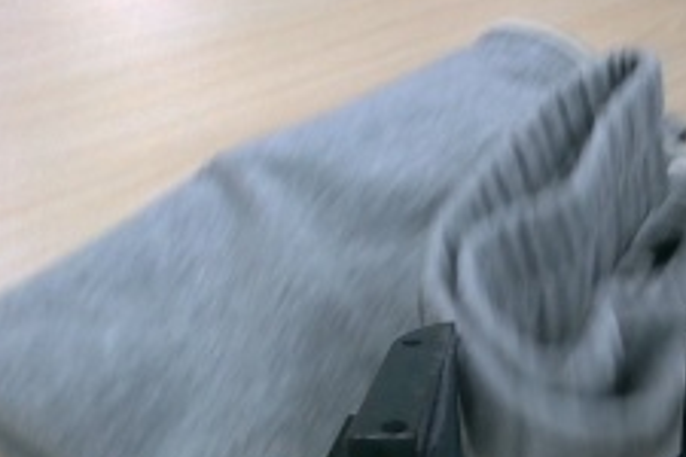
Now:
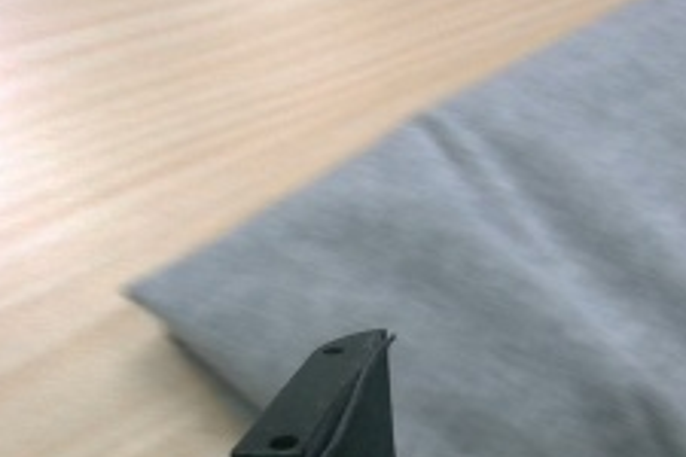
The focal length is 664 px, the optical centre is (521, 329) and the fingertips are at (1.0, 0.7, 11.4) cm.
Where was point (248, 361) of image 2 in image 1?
[35, 411]
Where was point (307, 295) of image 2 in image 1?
[96, 341]
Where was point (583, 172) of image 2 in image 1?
[384, 216]
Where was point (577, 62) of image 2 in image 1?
[380, 116]
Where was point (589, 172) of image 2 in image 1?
[390, 215]
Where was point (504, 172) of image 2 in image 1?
[303, 220]
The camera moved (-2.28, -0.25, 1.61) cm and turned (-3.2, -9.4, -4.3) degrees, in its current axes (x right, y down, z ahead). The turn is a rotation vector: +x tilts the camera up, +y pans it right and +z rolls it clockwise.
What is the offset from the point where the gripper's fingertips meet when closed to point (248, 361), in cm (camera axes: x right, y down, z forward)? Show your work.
Same point in image 1: (35, 411)
Lens distortion: small
With the camera's turn undone = (35, 411) rotated by (3.2, 9.4, 4.3) degrees = (184, 338)
Disparity in x = 184 - 248 = -64 px
Pixels from centre = 184 - 521 = -337 px
Depth = (focal length * move right - pixels from centre * move ahead) / disparity = (664 * (-2.28) - (-337) * 1.61) / (-64) = (-1513.92 - (-542.57)) / (-64) = -971.35 / (-64) = 15.2 cm
Right of the camera = (x - centre x) * depth / focal length = (248 - 521) * 15.2 / 664 = -6.2 cm
Down from the camera = (y - centre y) * depth / focal length = (361 - 329) * 15.2 / 664 = 0.7 cm
From the fingertips = (right, down, depth) - fingertips = (-6.2, 0.7, 15.2) - (1.0, 0.7, 11.4) = (-7.2, 0.0, 3.8) cm
If I closed now, would that point be between the fingertips? no
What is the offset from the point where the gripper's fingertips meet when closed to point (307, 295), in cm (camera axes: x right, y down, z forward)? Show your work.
Same point in image 1: (96, 341)
Lens distortion: small
With the camera's turn undone = (96, 341) rotated by (3.2, 9.4, 4.3) degrees = (237, 279)
Disparity in x = 237 - 307 = -70 px
Pixels from centre = 237 - 521 = -284 px
Depth = (focal length * move right - pixels from centre * move ahead) / disparity = (664 * (-2.28) - (-284) * 1.61) / (-70) = (-1513.92 - (-457.24)) / (-70) = -1056.68 / (-70) = 15.1 cm
Right of the camera = (x - centre x) * depth / focal length = (307 - 521) * 15.1 / 664 = -4.9 cm
Down from the camera = (y - centre y) * depth / focal length = (295 - 329) * 15.1 / 664 = -0.8 cm
From the fingertips = (right, down, depth) - fingertips = (-4.9, -0.8, 15.1) - (1.0, 0.7, 11.4) = (-5.9, -1.5, 3.7) cm
If I closed now, would that point be between the fingertips? no
